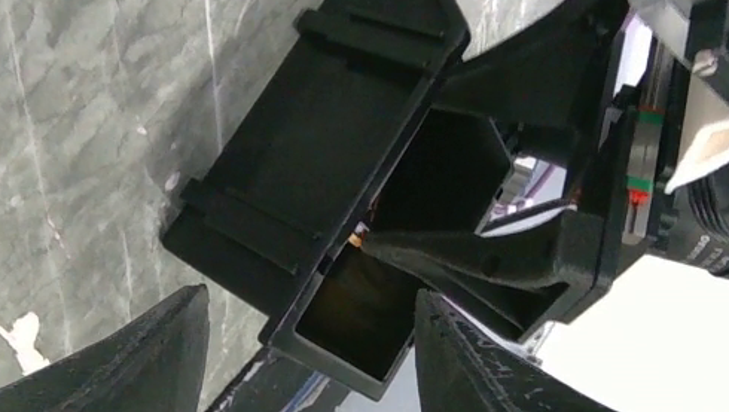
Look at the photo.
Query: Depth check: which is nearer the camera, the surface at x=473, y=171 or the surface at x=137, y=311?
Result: The surface at x=137, y=311.
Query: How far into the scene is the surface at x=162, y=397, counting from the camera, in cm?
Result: Approximately 10.8 cm.
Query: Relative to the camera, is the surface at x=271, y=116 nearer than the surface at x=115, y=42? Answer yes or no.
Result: No.
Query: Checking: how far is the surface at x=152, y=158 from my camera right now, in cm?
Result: Approximately 24.8 cm.
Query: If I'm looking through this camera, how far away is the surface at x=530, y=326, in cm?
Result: Approximately 24.3 cm.
